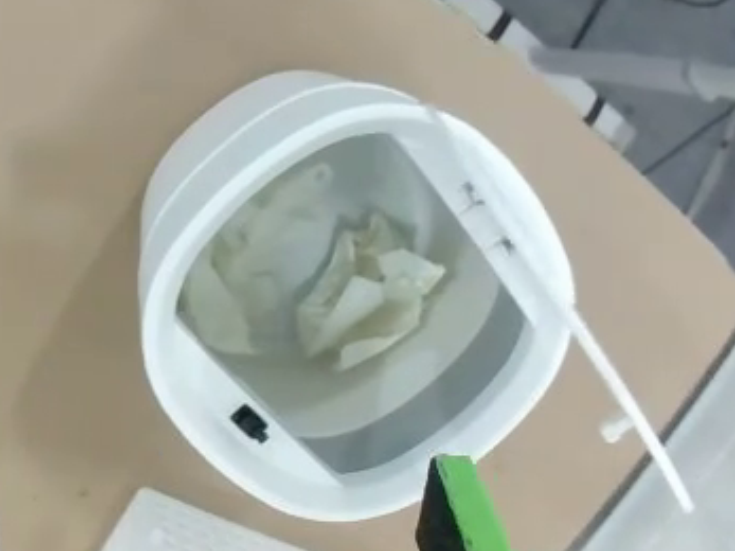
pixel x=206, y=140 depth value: 25.7 cm
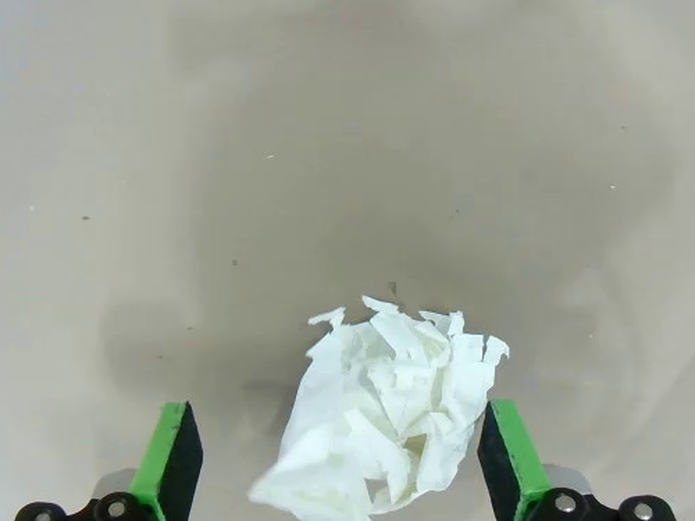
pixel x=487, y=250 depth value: 12.8 cm
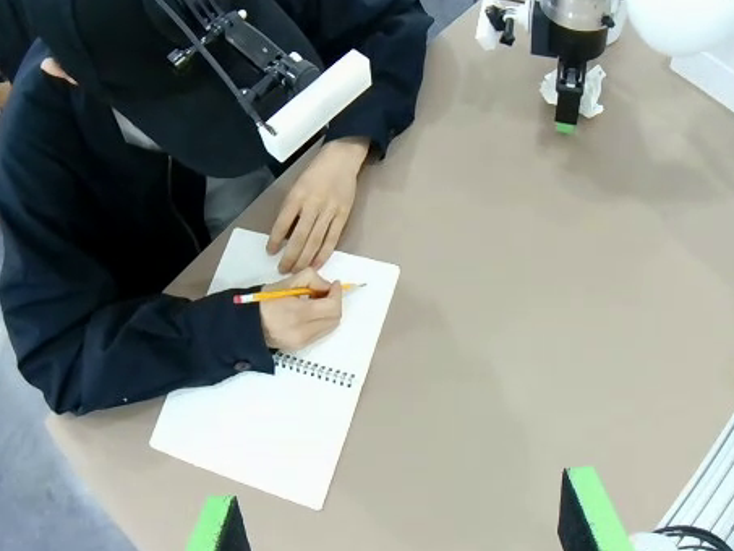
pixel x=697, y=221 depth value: 63.9 cm
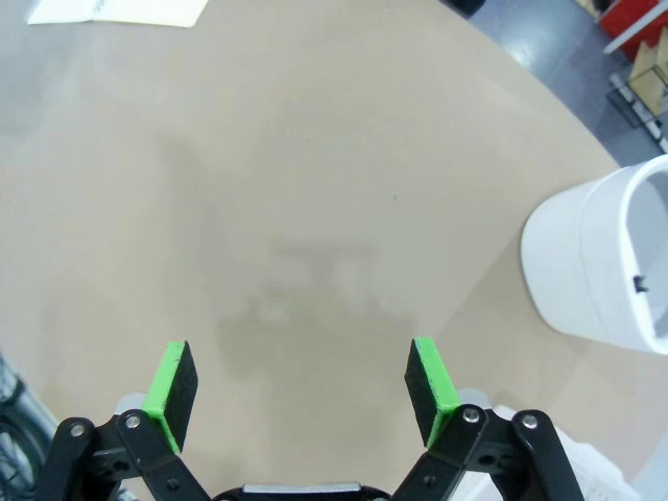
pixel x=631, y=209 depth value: 26.1 cm
